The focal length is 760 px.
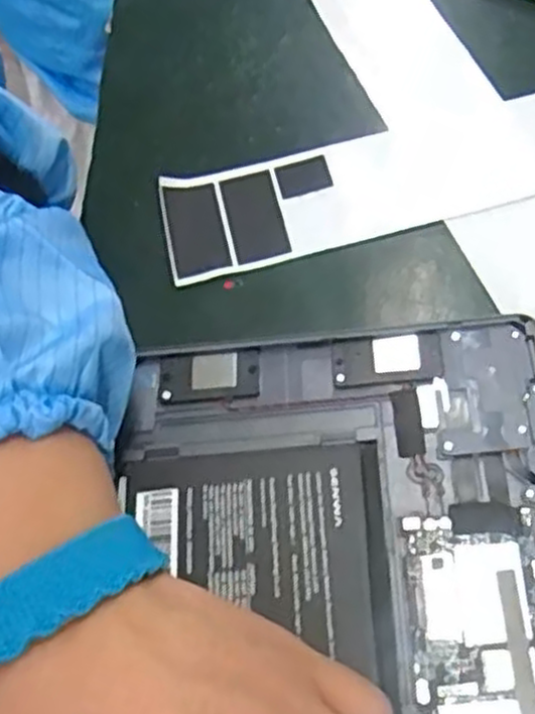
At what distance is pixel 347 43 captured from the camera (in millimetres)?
391

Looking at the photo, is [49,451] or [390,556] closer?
[49,451]

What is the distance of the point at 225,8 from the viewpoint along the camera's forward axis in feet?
1.371

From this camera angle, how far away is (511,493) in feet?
0.826

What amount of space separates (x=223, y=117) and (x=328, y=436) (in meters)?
0.190

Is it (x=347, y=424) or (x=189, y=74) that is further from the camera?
(x=189, y=74)

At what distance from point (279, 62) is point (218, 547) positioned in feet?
0.832

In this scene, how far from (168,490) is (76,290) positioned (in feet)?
0.246

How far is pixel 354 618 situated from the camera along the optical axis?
245 millimetres

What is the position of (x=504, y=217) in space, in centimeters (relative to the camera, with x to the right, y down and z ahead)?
(10.6, -6.3, 32.7)

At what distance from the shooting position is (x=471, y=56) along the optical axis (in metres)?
0.370

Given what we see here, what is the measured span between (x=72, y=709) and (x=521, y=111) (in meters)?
0.307

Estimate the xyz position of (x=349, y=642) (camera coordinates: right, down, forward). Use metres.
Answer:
(0.027, 0.089, 0.242)

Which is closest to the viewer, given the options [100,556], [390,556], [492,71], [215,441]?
[100,556]

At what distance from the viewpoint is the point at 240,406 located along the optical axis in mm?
283

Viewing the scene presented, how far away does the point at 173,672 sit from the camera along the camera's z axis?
194 mm

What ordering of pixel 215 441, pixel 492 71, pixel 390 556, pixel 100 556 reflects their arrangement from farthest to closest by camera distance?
pixel 492 71, pixel 215 441, pixel 390 556, pixel 100 556

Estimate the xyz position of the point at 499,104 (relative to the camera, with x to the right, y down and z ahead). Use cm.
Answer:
(11.3, -12.3, 35.2)

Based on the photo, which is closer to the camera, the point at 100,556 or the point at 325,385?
the point at 100,556

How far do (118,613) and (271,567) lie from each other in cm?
6.7

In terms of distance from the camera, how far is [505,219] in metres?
0.326

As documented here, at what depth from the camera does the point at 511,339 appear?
0.273 metres

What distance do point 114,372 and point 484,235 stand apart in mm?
171
